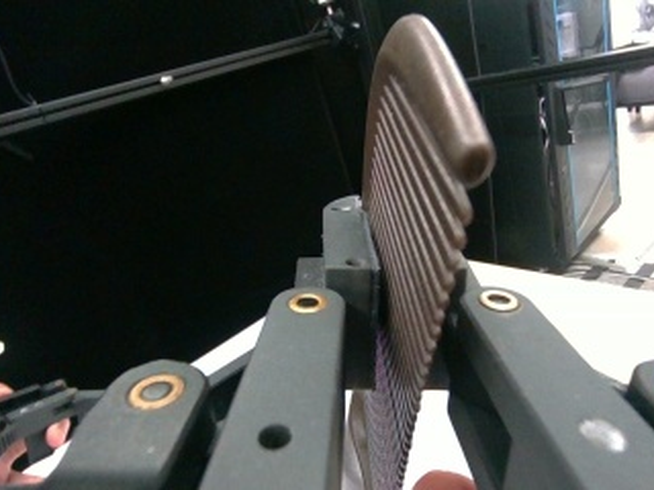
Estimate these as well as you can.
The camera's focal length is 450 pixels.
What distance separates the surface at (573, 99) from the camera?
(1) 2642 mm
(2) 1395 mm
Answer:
2
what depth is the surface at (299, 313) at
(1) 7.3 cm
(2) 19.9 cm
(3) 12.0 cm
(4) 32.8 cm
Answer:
1
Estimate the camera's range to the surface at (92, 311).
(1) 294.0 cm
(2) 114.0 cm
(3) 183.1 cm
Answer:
2
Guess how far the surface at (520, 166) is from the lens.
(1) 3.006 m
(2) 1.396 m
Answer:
2
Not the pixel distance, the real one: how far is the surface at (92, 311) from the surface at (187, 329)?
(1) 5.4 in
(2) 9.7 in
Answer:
2
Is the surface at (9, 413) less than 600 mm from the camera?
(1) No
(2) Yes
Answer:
2
